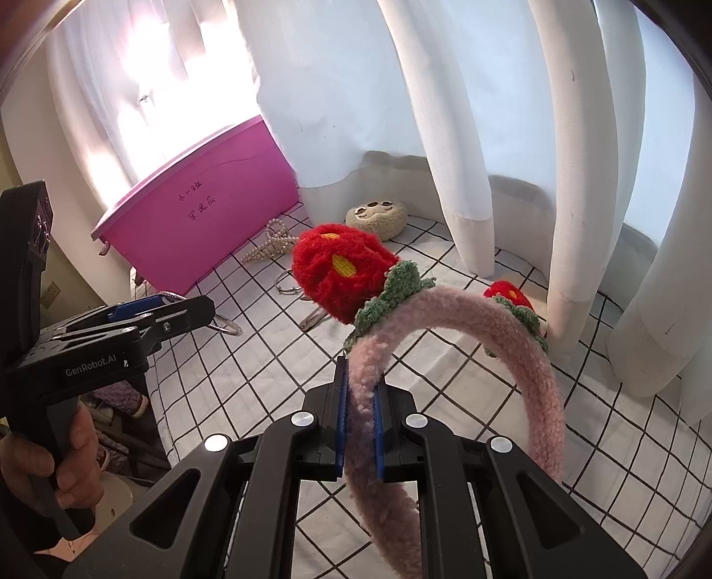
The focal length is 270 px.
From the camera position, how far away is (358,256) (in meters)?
0.124

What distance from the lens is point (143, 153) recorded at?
1.522ft

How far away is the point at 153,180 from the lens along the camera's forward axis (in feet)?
0.822

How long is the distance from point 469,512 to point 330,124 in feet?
1.214

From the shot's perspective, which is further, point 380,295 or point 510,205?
point 510,205

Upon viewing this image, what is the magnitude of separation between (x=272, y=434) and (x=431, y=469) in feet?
0.146

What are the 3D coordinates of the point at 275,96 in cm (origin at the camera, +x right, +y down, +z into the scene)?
(-10.2, -25.8, 25.9)

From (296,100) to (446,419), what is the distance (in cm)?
37.3

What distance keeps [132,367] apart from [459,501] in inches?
4.87

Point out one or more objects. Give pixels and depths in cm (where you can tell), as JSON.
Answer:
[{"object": "pink fuzzy headband", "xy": [525, 356], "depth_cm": 12.3}, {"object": "bangle", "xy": [227, 328]}]

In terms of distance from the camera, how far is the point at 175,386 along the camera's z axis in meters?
0.265

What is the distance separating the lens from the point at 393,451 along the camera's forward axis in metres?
0.069

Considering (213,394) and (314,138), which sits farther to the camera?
(314,138)

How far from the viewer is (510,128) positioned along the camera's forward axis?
7.23 inches

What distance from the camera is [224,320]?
30.0cm

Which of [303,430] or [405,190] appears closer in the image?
[303,430]

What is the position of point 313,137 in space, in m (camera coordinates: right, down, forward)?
(-0.056, -0.209, 0.297)

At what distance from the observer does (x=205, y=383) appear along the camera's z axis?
259 mm
